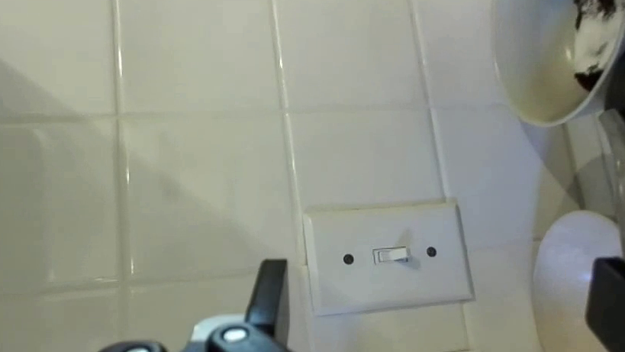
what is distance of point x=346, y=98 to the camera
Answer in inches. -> 16.3 inches
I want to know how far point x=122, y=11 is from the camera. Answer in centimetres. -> 40.6 centimetres
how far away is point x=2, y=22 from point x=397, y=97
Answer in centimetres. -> 27.6 centimetres
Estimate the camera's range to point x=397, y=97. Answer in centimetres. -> 42.2 centimetres
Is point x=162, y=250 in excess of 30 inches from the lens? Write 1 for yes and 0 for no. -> 0
